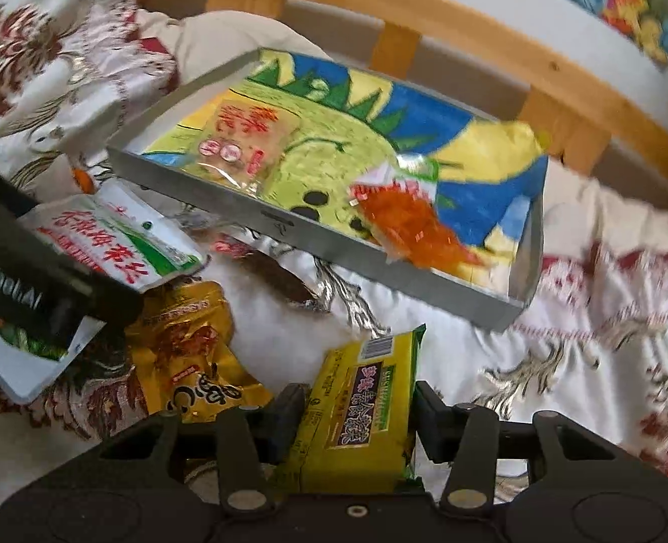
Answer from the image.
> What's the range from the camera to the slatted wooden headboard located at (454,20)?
342 mm.
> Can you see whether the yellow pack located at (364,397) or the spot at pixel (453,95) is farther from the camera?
The spot at pixel (453,95).
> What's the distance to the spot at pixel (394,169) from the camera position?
278 mm.
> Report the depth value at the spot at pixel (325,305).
226 mm.
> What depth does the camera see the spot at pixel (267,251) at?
253 mm.
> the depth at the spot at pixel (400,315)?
231 mm.
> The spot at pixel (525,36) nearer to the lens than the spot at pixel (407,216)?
No.
